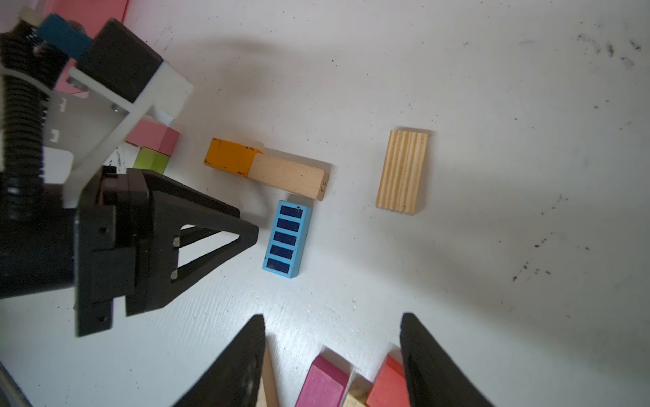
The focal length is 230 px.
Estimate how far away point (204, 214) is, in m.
0.155
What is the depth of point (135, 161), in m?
0.265
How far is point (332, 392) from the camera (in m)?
0.163
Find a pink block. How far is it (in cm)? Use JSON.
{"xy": [326, 382], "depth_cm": 16.5}
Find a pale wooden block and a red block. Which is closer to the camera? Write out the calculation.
Pale wooden block: pixel (407, 143), depth ≈ 18.5 cm
Red block: pixel (389, 393), depth ≈ 15.3 cm
Depths: 15.3 < 18.5
Closer: red block
